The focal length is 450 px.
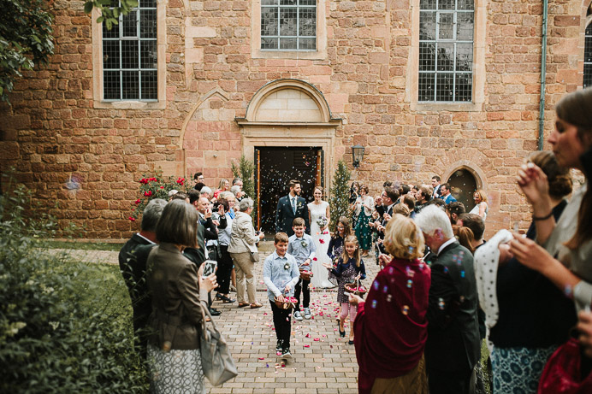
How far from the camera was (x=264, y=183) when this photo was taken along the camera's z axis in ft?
67.3

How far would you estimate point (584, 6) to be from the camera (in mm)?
12922

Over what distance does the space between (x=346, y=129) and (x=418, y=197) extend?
4968 mm

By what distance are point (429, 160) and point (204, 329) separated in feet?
36.3

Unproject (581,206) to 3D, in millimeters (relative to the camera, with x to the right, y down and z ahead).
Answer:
(1248, 41, 1987)

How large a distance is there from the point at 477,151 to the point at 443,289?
10.9 meters

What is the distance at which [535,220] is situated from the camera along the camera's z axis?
2316mm

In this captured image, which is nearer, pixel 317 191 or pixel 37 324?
pixel 37 324

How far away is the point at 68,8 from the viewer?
506 inches

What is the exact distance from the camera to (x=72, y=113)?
13.1 metres

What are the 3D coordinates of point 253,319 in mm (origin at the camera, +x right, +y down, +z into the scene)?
(-665, 1921, 7133)

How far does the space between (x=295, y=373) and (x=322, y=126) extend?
891 centimetres

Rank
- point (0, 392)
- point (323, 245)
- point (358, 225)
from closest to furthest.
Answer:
point (0, 392) < point (323, 245) < point (358, 225)

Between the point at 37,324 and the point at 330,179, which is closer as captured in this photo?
the point at 37,324

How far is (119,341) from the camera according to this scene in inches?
120

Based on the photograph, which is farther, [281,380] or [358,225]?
[358,225]

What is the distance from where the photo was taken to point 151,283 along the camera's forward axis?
127 inches

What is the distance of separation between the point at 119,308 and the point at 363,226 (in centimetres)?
883

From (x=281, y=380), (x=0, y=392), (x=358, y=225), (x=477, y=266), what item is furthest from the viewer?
(x=358, y=225)

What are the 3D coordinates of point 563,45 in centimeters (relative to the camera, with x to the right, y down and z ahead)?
(766, -434, 1301)

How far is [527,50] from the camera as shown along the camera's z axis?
1304 cm

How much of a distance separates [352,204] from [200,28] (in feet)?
21.6

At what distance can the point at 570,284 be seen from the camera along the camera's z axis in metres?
1.96
